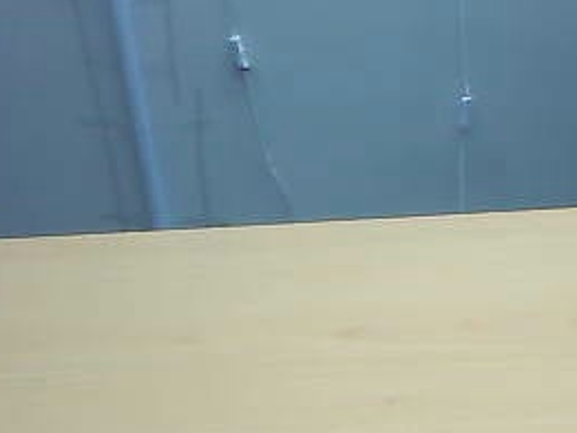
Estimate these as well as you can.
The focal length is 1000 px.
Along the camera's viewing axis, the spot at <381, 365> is 20 in out.
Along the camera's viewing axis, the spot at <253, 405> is 20 in out.
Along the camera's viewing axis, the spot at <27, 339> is 24 in out.
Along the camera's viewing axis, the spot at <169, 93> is 77 in out.
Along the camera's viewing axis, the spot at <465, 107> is 73 in out.
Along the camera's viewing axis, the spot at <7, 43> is 78 in out.
